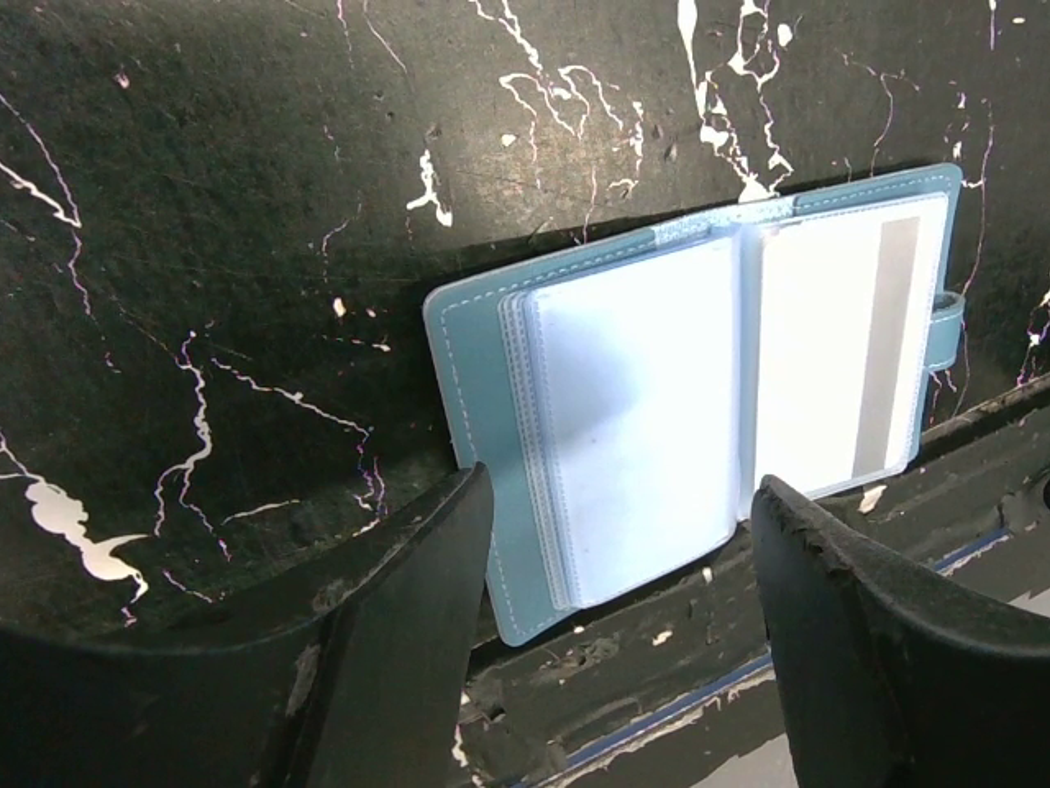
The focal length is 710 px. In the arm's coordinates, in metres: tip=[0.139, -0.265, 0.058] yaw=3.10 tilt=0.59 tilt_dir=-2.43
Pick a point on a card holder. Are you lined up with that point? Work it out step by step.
Card holder: at (699, 353)
Going straight down, the gripper lands at: (567, 426)
Gap right in the image ≈ 0.038 m
Gap up in the image ≈ 0.012 m
Image right, in the arm's axes = (cos(yaw), sin(yaw)) = (cos(3.10), sin(3.10)) = (-0.999, 0.042)
Image up, in the arm's axes = (-sin(yaw), cos(yaw)) = (-0.042, -0.999)
Move = gap right × image right + gap up × image up = 0.038 × (-0.999, 0.042) + 0.012 × (-0.042, -0.999) = (-0.038, -0.010) m
Target = tip + move = (0.139, -0.265) + (-0.038, -0.010) = (0.101, -0.275) m
Distance to move = √((-0.038)² + (-0.010)²) = 0.039 m
Lined up (within 0.02 m)? 0.039 ≥ 0.02, so no
